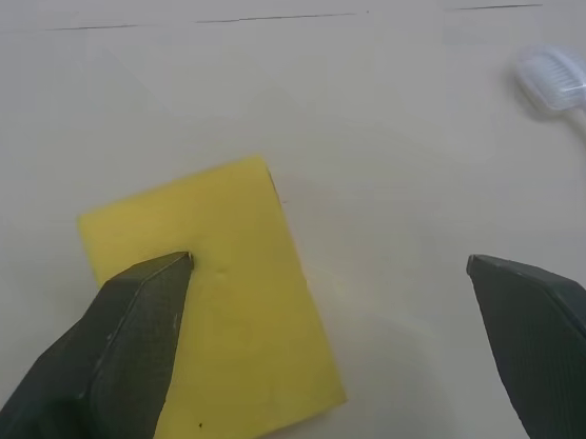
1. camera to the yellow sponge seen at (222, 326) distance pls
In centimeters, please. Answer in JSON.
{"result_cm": 10.1}
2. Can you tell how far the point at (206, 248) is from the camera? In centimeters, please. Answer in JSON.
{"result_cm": 10.6}
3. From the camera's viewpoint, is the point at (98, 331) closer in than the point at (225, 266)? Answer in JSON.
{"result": true}
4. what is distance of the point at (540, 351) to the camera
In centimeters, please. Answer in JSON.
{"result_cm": 6.9}
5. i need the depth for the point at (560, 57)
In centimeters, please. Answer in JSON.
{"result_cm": 19.0}
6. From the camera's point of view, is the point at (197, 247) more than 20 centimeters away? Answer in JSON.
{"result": false}
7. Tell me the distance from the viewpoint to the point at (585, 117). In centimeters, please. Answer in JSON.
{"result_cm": 18.2}
